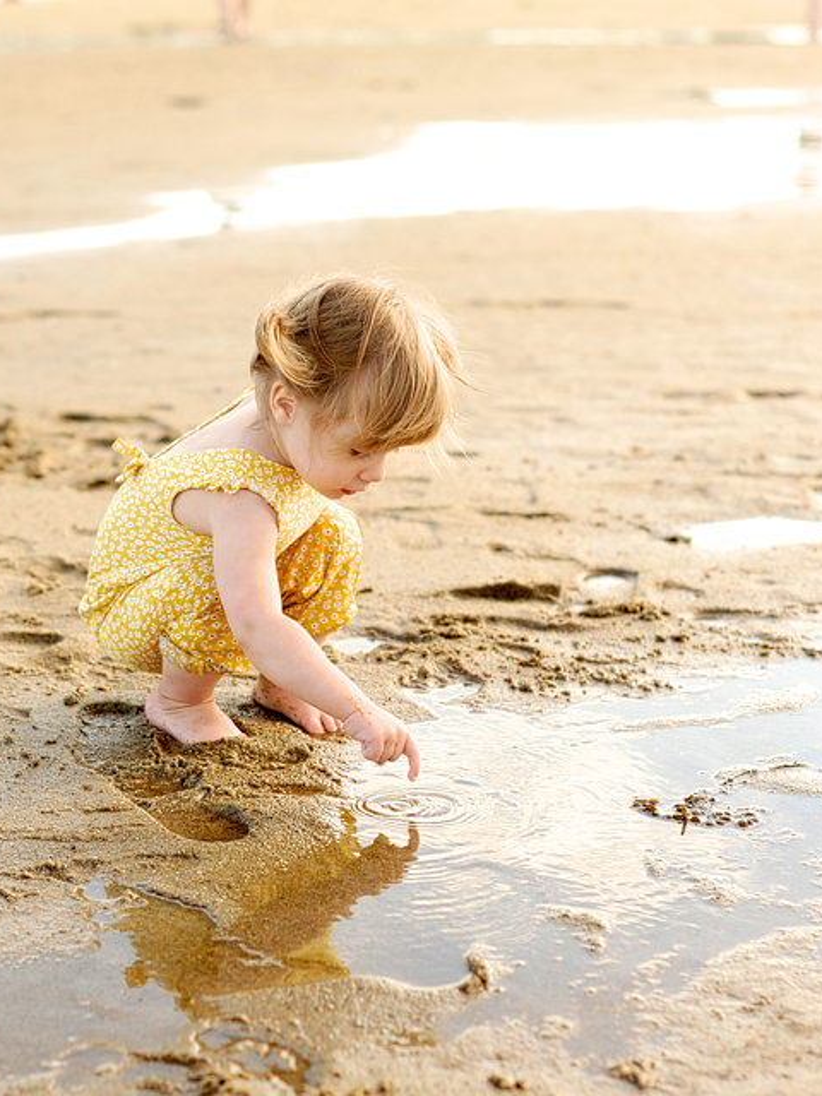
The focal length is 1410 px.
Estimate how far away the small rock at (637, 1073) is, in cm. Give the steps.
Edges: (609, 1070), (657, 1068)
Real size ≈ 6.3 cm
Size in the image = sqrt((657 - 609)^2 + (1070 - 1068)^2) = 48 px
Distance = focal length * real size / size in the image = 1410 * 6.3 / 48 = 185.1 cm
